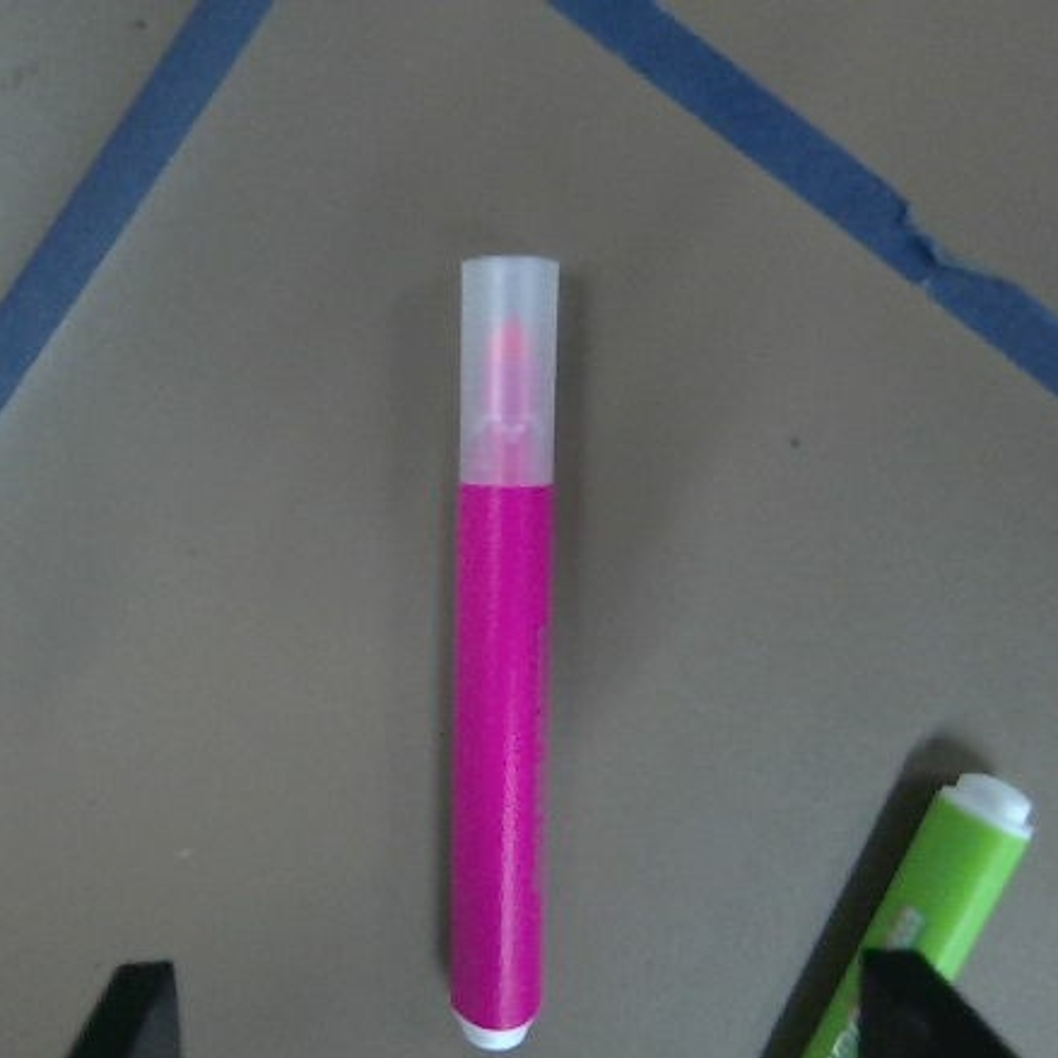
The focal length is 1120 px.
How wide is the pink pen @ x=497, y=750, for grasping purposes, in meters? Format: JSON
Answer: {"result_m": 0.016}
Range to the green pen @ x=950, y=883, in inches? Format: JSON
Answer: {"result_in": 7.3}
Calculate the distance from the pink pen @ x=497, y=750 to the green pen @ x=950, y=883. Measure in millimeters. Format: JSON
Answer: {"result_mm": 78}
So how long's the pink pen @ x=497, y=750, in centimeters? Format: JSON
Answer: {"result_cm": 13.4}
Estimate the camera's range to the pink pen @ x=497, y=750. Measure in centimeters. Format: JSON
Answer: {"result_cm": 18.6}
